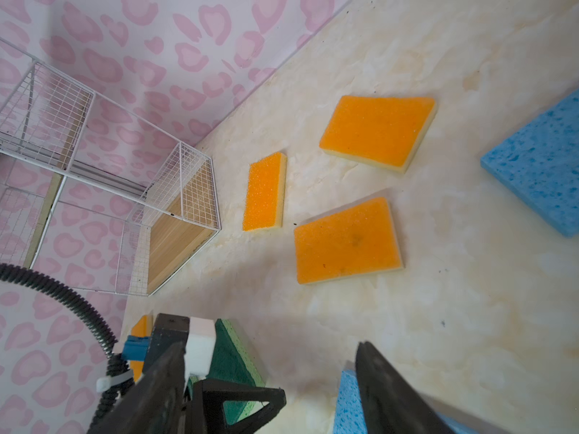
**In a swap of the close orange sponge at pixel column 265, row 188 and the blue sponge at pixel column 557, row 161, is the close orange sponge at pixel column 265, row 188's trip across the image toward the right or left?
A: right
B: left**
A

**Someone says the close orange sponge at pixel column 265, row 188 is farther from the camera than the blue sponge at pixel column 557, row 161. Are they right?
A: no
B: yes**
B

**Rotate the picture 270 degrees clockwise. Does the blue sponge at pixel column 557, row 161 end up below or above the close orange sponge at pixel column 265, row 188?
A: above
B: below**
A

